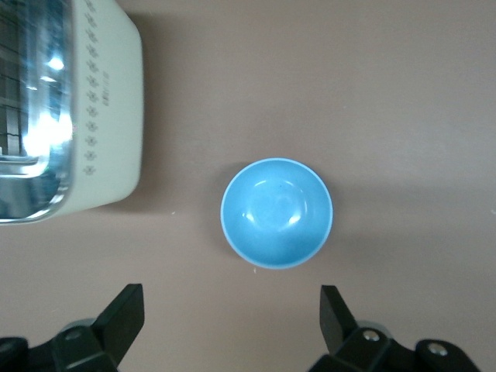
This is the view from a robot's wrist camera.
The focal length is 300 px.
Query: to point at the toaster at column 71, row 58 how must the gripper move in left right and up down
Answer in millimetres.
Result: 132 to the left, 159 up
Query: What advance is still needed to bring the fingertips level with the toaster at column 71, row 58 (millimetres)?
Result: 86
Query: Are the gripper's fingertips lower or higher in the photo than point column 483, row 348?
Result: higher
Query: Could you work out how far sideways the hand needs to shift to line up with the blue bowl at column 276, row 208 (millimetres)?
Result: 44 to the right
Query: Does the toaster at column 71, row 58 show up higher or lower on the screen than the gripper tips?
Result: higher
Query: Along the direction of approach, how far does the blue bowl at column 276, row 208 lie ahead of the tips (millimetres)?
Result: 236
